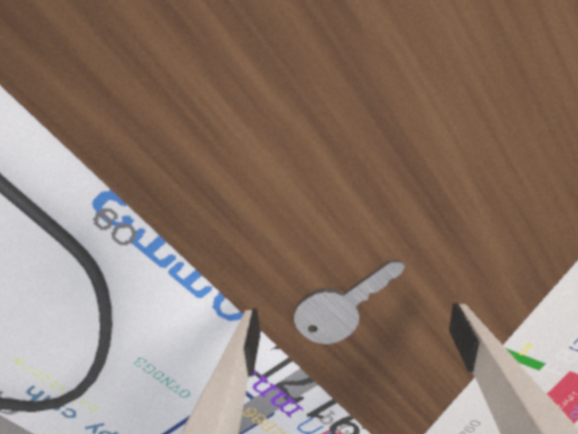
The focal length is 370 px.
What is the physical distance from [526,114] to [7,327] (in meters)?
0.209

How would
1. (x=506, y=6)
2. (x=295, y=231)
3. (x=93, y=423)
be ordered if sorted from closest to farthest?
(x=506, y=6) → (x=295, y=231) → (x=93, y=423)

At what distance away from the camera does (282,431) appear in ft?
0.590

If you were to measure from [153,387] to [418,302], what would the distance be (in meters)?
0.123

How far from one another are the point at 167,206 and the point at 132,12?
5.8 centimetres

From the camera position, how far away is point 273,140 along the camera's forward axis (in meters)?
0.119

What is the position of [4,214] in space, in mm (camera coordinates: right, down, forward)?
(-100, -1, 138)

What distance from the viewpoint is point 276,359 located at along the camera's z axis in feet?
0.528

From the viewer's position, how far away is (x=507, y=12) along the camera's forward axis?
0.101 m

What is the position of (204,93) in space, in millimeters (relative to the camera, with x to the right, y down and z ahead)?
(-25, -37, 114)

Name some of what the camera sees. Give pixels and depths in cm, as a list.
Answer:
- key [340,305]: 14.0 cm

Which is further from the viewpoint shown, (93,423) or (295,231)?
(93,423)

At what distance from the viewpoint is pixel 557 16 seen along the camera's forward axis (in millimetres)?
101

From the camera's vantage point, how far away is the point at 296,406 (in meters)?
0.172

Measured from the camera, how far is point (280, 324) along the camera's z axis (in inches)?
5.88

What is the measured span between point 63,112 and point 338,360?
135 millimetres

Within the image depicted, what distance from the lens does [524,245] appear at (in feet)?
0.426
